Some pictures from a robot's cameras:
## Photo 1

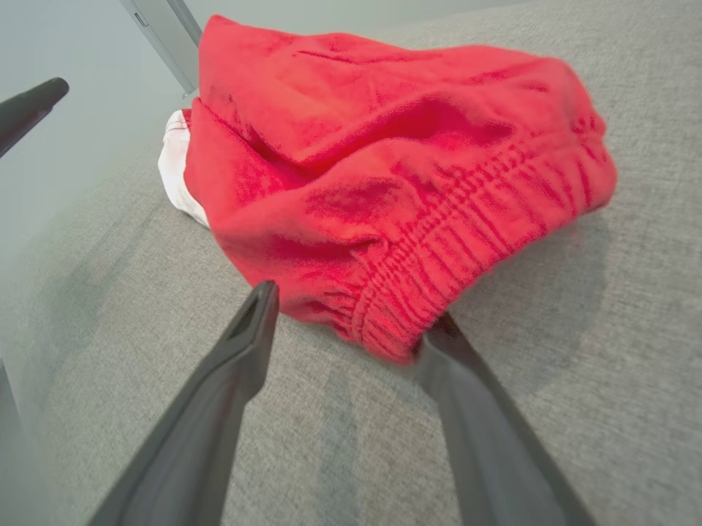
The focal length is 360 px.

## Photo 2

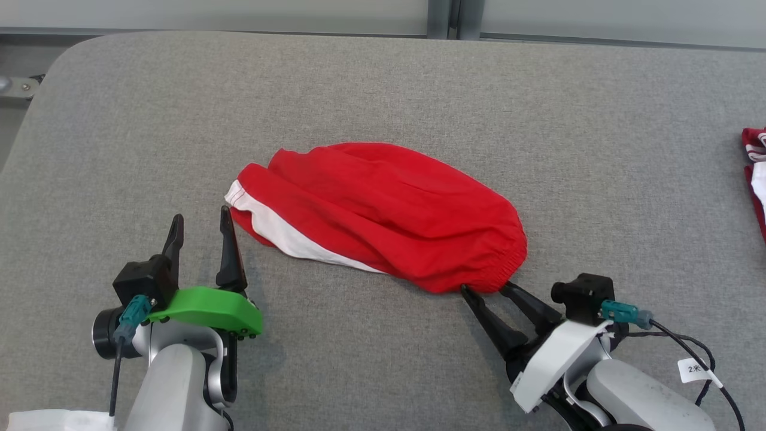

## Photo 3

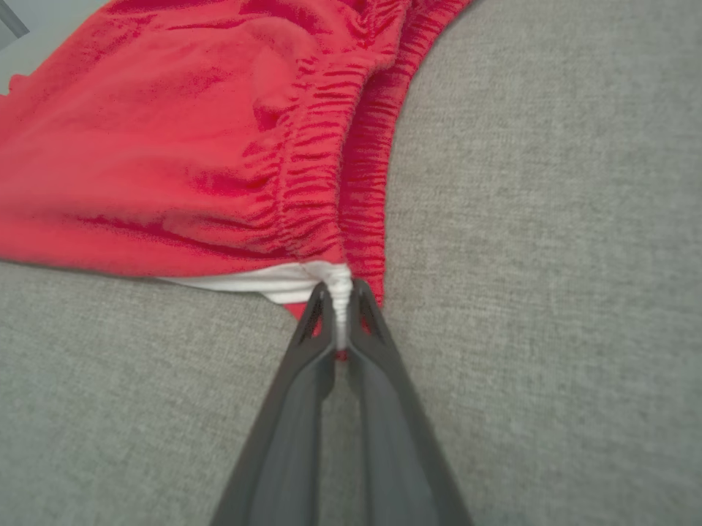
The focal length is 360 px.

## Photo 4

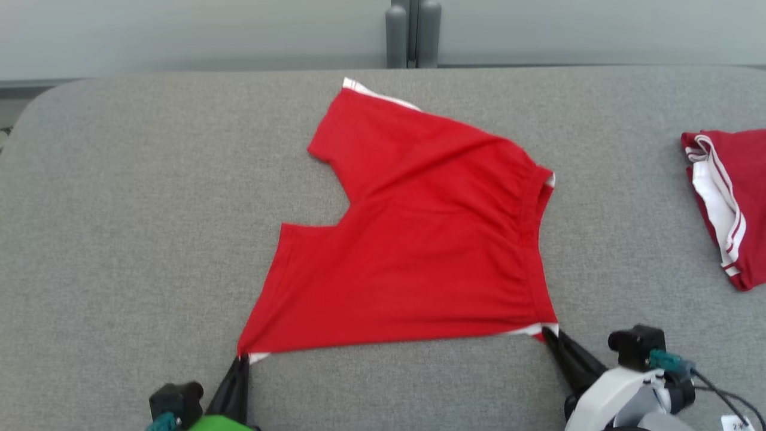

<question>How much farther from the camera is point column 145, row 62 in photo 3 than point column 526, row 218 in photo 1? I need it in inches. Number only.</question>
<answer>3.7</answer>
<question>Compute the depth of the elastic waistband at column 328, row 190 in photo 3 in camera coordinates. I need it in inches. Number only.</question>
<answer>4.3</answer>
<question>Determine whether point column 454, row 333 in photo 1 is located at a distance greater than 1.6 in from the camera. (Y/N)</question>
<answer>Y.</answer>
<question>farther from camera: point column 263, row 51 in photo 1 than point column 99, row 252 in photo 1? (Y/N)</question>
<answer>N.</answer>
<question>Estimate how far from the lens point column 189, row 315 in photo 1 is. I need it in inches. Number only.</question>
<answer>7.5</answer>
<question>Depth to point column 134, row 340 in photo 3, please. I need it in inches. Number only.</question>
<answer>4.6</answer>
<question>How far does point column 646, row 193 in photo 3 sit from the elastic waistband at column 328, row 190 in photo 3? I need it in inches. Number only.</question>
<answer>3.4</answer>
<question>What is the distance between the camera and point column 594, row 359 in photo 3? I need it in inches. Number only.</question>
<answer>3.4</answer>
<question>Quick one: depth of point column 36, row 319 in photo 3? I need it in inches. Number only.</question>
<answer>5.2</answer>
